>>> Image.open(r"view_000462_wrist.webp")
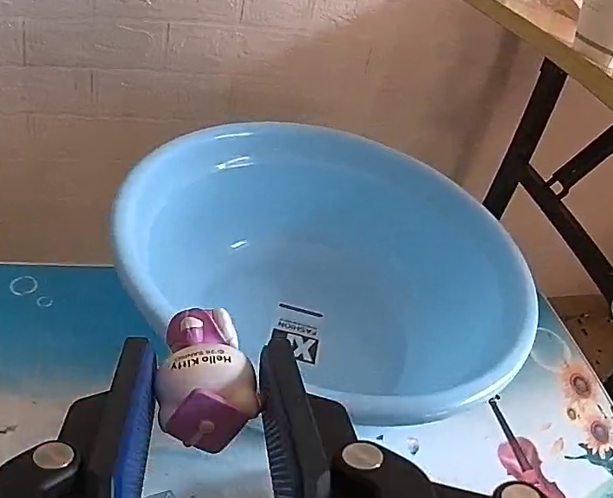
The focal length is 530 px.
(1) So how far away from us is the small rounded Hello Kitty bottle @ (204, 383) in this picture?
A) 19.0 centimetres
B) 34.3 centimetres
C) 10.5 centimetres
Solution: C) 10.5 centimetres
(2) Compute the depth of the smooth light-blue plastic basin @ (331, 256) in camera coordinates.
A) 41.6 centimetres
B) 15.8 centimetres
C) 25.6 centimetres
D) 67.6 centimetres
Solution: A) 41.6 centimetres
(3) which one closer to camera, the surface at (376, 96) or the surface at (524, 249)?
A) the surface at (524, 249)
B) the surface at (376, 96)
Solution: B) the surface at (376, 96)
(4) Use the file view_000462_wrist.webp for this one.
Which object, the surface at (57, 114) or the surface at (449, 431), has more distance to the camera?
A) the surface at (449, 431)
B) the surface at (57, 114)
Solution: B) the surface at (57, 114)
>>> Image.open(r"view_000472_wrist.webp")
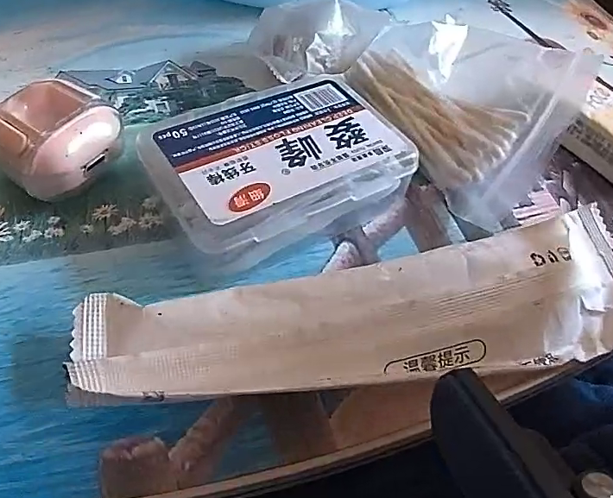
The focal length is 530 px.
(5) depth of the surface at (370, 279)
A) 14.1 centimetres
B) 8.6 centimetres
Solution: A) 14.1 centimetres
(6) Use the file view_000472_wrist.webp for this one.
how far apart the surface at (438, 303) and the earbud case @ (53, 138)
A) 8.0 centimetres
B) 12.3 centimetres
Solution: B) 12.3 centimetres
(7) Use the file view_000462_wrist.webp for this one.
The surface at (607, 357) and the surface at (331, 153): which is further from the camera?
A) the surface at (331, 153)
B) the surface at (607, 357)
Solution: B) the surface at (607, 357)
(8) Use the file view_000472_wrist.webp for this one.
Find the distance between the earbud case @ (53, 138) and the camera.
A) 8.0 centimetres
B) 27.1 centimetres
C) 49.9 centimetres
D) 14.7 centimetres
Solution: D) 14.7 centimetres
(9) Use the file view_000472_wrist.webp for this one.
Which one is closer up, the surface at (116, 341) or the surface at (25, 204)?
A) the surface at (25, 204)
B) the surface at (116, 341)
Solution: B) the surface at (116, 341)
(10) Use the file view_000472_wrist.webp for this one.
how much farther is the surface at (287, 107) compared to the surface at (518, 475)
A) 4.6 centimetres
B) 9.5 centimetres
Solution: B) 9.5 centimetres
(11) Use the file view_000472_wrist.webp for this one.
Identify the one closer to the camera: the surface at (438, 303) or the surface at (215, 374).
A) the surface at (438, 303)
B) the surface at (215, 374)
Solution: B) the surface at (215, 374)
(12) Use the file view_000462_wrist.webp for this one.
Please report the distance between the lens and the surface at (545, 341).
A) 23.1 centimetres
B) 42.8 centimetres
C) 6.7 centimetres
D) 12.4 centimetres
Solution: B) 42.8 centimetres
